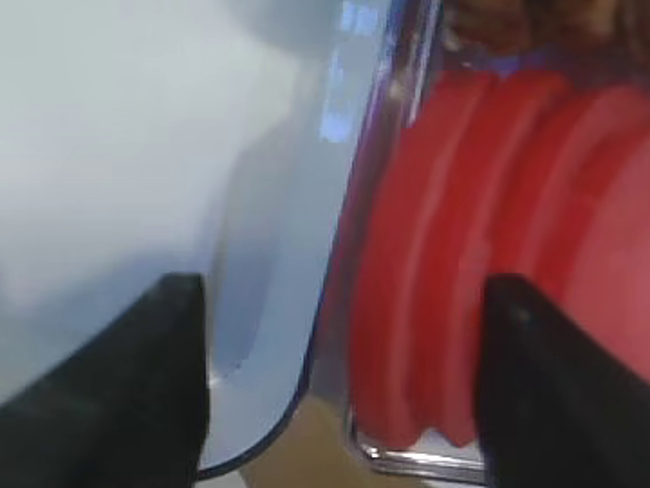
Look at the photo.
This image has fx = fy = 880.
Query: Looking at this photo, what's the depth of pixel (605, 362)? Answer in a sentence.
Result: From the viewpoint of this photo, pixel (605, 362) is 9.3 centimeters away.
Query: the depth at pixel (466, 178)? Answer in a sentence.
Result: The camera's distance to pixel (466, 178) comes out to 16.6 centimeters.
Query: Depth estimate for pixel (390, 143), please. Answer in a sentence.
Result: The camera depth at pixel (390, 143) is 17.9 centimeters.
Query: I'd like to know which is nearer the camera: pixel (573, 78) or pixel (551, 337). Answer in a sentence.
Result: Of pixel (573, 78) and pixel (551, 337), the one in front from the camera's view is pixel (551, 337).
